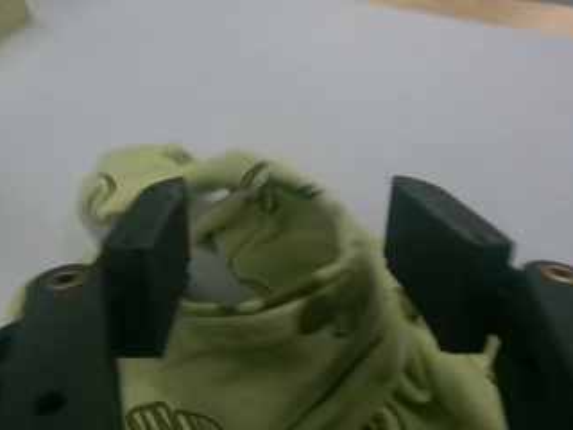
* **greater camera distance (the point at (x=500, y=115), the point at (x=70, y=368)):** the point at (x=500, y=115)
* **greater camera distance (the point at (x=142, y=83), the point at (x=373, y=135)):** the point at (x=142, y=83)
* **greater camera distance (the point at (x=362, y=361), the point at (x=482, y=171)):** the point at (x=482, y=171)
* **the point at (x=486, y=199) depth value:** 8.7 inches
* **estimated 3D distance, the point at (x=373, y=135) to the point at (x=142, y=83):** 7.5 inches
